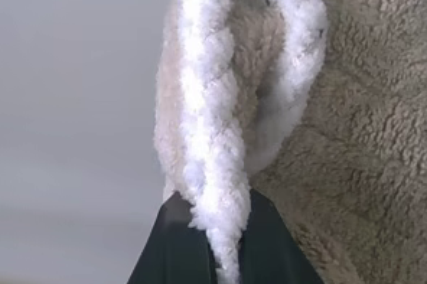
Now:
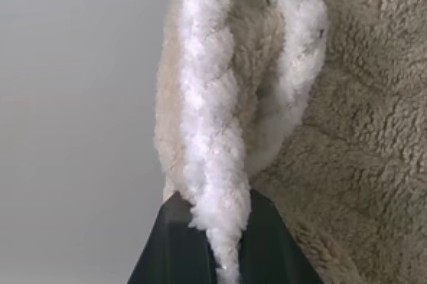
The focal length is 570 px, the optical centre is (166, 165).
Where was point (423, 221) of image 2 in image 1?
moved
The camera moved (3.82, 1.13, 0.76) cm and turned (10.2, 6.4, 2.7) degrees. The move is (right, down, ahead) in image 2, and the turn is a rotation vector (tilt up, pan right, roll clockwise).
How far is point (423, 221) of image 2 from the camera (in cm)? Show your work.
In image 1: it moved, so can't triangulate
Depth ≈ 13.1 cm
